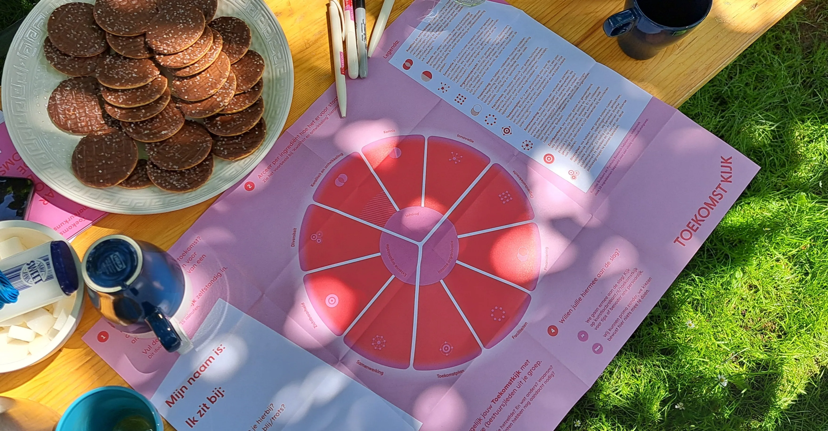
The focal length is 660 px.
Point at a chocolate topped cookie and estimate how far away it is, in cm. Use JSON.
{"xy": [104, 158], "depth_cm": 60.2}
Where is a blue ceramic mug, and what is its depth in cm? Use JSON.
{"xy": [136, 288], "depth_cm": 51.9}
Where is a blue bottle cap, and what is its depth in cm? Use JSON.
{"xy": [65, 266], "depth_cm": 55.0}
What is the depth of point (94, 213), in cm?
62.9
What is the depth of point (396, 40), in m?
0.689
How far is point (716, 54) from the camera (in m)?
0.681
